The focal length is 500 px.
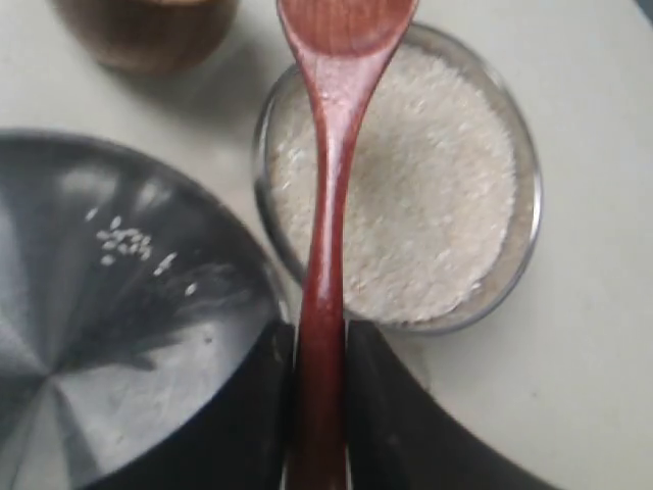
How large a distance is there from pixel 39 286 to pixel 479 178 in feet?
0.65

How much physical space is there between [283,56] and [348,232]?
117 millimetres

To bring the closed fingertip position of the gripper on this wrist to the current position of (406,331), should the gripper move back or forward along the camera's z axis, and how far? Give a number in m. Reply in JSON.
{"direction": "forward", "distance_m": 0.085}

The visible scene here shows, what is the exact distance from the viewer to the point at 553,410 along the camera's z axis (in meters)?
0.32

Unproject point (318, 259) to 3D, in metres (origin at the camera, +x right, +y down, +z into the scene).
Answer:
(-0.001, 0.008, 0.108)

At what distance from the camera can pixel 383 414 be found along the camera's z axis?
7.8 centimetres

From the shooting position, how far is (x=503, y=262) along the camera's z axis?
234mm

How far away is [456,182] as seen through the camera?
233mm

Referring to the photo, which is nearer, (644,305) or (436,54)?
(436,54)

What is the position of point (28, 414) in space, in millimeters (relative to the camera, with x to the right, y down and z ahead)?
(-118, 76, 201)

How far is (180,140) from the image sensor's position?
0.24 metres

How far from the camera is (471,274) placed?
22.9 centimetres

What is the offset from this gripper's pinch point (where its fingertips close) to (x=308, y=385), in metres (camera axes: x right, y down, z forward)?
(-0.003, 0.000, -0.021)

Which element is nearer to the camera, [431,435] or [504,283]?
[431,435]

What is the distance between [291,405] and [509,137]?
7.46 inches

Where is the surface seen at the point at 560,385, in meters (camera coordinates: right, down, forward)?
(0.149, 0.102, 0.322)

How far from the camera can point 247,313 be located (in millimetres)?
234

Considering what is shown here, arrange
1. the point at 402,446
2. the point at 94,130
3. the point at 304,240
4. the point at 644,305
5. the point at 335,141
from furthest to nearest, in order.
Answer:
the point at 644,305 > the point at 94,130 > the point at 304,240 > the point at 335,141 > the point at 402,446

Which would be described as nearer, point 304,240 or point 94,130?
point 304,240

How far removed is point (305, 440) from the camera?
0.317 feet

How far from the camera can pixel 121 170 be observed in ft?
0.71

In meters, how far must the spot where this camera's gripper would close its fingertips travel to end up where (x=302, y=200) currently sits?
0.09

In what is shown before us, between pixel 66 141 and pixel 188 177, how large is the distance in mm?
49

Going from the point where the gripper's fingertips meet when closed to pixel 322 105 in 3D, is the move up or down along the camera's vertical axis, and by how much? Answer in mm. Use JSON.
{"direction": "up", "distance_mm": 60}

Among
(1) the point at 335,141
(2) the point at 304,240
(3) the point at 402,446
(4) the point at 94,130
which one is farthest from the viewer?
(4) the point at 94,130

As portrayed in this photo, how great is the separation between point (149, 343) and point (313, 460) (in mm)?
147

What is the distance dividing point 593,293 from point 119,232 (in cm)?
29.9
